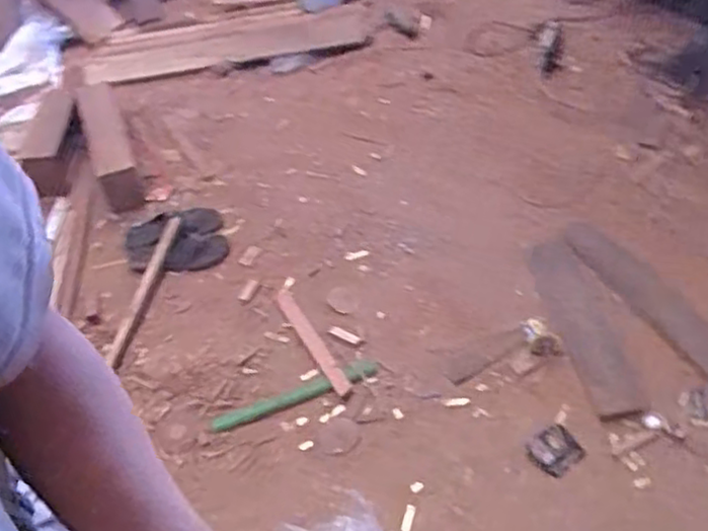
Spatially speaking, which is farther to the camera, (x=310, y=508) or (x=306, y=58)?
(x=306, y=58)

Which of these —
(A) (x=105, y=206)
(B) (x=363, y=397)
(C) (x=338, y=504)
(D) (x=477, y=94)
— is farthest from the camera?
(D) (x=477, y=94)

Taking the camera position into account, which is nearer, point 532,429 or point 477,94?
point 532,429

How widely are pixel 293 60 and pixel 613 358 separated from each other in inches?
64.45

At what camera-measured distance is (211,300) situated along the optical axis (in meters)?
1.945

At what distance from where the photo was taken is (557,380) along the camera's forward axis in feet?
5.532

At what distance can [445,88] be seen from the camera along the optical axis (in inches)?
100.71

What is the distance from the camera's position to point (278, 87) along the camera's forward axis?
263.4cm

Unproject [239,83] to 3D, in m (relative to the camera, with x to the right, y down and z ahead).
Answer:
(-0.422, -0.670, 2.660)

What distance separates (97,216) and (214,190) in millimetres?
367

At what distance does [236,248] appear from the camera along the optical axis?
81.41 inches

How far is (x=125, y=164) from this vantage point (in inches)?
89.54

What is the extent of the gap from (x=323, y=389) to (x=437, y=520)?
1.298 ft

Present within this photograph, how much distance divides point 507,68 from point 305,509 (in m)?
1.766

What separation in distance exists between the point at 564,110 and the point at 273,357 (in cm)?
131.1

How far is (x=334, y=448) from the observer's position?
1626 mm

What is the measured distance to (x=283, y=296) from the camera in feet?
6.283

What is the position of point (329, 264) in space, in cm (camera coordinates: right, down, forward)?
(-6.7, -0.1, 199.9)

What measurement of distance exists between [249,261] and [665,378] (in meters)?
1.096

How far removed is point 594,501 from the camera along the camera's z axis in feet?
4.924

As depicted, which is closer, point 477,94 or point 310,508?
point 310,508

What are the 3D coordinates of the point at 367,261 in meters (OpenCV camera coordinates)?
(0.036, -0.010, 1.985)

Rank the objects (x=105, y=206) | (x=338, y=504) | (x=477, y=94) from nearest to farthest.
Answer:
(x=338, y=504) < (x=105, y=206) < (x=477, y=94)
